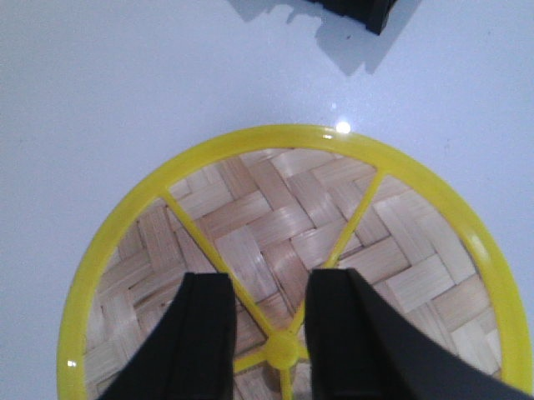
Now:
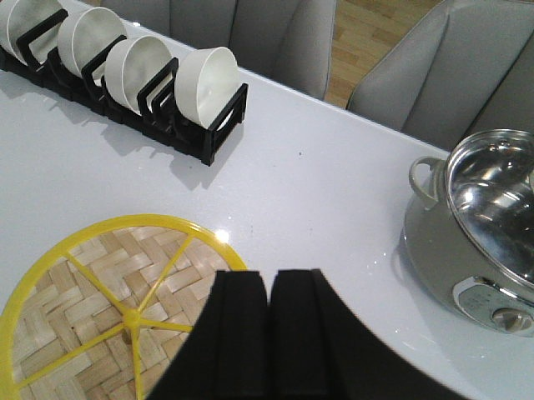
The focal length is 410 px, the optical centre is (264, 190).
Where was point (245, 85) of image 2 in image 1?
out of view
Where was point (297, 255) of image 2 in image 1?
[526, 189]
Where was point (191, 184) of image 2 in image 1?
[348, 66]
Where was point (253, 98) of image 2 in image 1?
out of view
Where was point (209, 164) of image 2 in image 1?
[378, 32]
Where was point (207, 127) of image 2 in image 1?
out of view
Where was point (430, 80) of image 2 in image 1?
out of view
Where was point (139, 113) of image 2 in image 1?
out of view
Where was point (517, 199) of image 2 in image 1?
out of view
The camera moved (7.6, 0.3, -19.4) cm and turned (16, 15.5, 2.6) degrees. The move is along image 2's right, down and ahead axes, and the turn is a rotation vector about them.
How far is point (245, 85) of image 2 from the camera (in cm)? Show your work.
Same point in image 1: out of view, so can't triangulate
Estimated depth ~ 63.2 cm
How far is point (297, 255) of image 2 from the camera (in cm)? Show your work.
Same point in image 1: (526, 189)
Lens distortion: small
With the camera's turn undone = (526, 189) rotated by (-16, -15.5, -2.6) degrees = (397, 291)
Parallax in x = 397 - 297 = 100 px
Pixels from centre = 397 - 264 = 133 px
Depth = (focal length * move right - pixels from centre * move ahead) / parallax = (410 * 7.6 - 133 * (-19.4)) / 100 = (3116 - (-2580.2)) / 100 = 5696.2 / 100 = 57.0 cm
